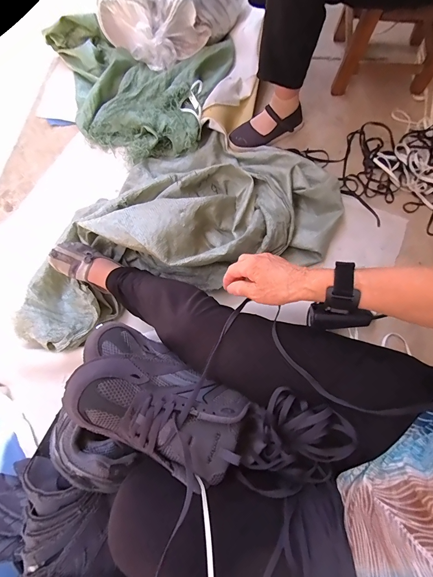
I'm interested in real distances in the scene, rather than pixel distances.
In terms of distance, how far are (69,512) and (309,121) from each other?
1.129 m

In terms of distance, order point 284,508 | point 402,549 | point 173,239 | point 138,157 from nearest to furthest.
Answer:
1. point 402,549
2. point 284,508
3. point 173,239
4. point 138,157

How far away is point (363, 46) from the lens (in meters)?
0.847

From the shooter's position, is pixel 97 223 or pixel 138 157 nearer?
pixel 97 223

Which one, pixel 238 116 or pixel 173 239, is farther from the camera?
pixel 238 116

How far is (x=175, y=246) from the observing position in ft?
2.228

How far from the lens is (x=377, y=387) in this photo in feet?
1.145

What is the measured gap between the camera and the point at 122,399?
337mm

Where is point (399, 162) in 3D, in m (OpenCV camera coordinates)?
(0.530, -0.364, 0.858)

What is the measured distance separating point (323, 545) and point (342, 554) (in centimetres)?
1.9

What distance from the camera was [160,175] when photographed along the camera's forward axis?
0.861 meters

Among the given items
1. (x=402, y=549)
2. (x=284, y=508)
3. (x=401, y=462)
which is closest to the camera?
(x=402, y=549)

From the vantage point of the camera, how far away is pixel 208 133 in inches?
34.70

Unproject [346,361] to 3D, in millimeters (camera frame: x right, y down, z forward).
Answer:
(163, 92, 369)

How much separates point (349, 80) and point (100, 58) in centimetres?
83.4

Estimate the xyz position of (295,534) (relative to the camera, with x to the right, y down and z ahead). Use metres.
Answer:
(0.087, 0.271, 0.326)

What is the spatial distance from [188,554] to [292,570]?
0.107 m

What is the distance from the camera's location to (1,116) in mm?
1449

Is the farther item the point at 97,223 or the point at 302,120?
the point at 302,120

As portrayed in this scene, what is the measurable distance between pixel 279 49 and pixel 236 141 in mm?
252

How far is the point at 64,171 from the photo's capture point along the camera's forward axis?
0.939 m

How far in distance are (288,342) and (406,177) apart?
0.751 meters

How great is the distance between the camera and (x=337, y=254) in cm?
81.8
